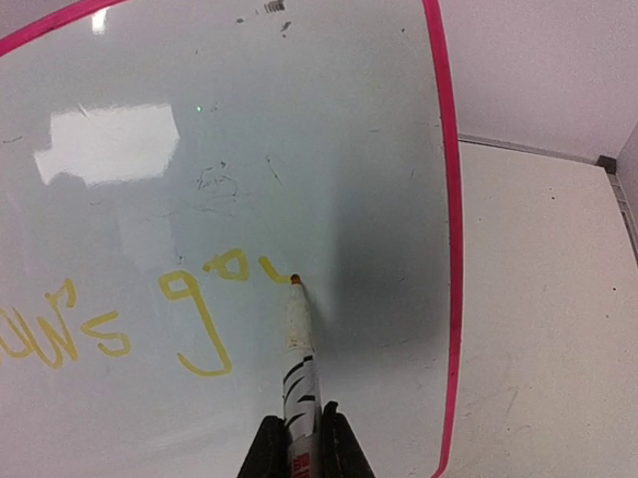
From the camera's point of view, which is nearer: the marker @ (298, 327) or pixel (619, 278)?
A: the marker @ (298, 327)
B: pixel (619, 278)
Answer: A
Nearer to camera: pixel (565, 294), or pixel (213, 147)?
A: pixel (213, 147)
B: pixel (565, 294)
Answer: A
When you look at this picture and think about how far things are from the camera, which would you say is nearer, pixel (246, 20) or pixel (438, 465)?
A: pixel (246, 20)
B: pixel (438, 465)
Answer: A
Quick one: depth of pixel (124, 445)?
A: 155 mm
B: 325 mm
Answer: A
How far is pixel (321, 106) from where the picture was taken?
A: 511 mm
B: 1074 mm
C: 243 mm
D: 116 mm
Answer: D
